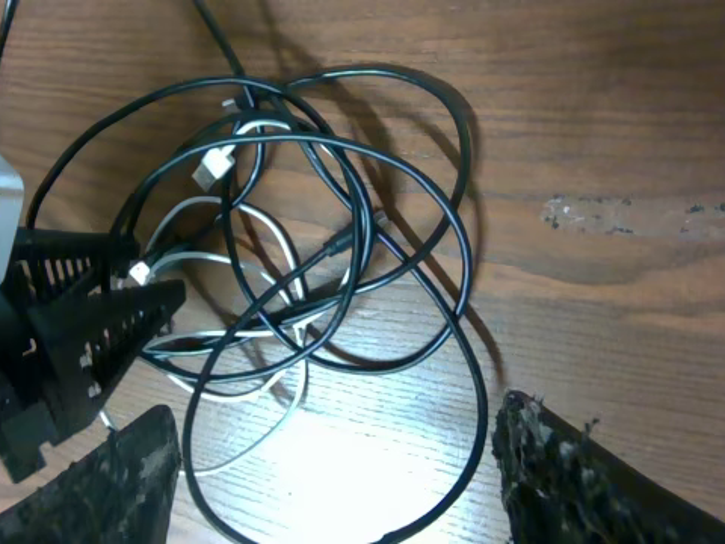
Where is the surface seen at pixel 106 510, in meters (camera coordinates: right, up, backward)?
(-0.036, -0.034, -0.066)

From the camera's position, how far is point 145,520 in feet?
0.264

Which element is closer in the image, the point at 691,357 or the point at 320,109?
the point at 691,357

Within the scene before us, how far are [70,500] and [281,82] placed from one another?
0.773 feet

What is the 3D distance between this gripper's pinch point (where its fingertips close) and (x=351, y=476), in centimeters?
19.0

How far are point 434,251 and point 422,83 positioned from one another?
80mm

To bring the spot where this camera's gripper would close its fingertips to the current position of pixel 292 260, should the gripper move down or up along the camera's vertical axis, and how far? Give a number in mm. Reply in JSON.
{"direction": "up", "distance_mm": 41}

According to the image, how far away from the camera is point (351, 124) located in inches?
9.79

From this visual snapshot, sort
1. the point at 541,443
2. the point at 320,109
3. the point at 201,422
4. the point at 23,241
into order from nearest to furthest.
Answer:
1. the point at 541,443
2. the point at 23,241
3. the point at 320,109
4. the point at 201,422

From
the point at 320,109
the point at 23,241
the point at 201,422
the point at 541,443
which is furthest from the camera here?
the point at 201,422

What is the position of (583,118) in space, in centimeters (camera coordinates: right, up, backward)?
(9.7, 6.7, -22.2)

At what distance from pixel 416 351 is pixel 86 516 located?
201 mm

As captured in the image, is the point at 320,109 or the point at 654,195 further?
the point at 320,109

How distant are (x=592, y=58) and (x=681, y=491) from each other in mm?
195

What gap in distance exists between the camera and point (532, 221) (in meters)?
0.232

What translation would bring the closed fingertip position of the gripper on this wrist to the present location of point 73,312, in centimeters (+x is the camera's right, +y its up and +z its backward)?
(-11.0, 1.8, -9.5)

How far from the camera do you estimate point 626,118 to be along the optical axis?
0.218 m

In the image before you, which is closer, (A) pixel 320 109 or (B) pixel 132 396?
(A) pixel 320 109

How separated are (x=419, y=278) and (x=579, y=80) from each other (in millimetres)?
112

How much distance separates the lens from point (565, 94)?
0.223 meters

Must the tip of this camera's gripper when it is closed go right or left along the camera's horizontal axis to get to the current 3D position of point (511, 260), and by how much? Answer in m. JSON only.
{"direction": "right", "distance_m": 0.077}

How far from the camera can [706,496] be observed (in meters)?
0.225

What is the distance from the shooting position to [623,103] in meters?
0.218

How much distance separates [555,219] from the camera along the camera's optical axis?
0.229m

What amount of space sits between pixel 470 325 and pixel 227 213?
13.9cm

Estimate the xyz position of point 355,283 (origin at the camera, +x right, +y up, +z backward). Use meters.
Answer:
(-0.004, -0.005, -0.238)

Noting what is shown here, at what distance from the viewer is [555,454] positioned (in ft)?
0.241
